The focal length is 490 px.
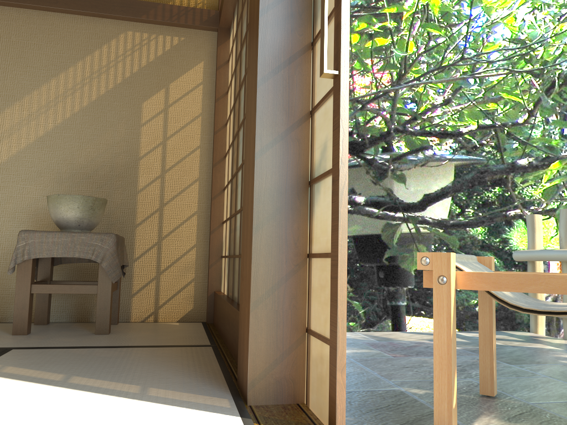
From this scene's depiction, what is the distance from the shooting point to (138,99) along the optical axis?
366 cm

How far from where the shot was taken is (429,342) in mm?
3560

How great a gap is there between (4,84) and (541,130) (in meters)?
6.40

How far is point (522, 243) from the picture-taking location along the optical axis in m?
6.75

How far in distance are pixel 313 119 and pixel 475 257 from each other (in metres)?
0.97

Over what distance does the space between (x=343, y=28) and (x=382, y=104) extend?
22.9ft

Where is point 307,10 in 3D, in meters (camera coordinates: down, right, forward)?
(-0.71, 0.08, 1.73)

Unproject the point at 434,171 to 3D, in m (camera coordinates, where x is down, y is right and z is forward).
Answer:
(-0.64, 2.33, 7.59)

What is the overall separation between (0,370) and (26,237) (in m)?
1.07

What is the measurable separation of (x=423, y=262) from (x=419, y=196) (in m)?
6.24

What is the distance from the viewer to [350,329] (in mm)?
7992

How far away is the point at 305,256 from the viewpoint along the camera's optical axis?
165 cm

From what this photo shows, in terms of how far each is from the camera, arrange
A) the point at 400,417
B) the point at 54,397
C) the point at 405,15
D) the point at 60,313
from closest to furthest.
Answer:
the point at 54,397 < the point at 400,417 < the point at 60,313 < the point at 405,15

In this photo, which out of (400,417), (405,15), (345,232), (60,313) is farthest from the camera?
(405,15)

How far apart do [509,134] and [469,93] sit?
2.91 feet

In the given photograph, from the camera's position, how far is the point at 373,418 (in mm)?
1778

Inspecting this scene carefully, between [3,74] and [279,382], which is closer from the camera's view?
[279,382]

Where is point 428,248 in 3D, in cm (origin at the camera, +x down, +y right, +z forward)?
(56, 222, 752)

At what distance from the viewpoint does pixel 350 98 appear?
8.40m

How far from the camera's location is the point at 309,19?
5.67 feet

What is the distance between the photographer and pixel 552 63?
6.70 m

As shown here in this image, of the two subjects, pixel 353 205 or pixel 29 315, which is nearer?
pixel 29 315

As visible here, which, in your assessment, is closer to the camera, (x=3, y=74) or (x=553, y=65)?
(x=3, y=74)
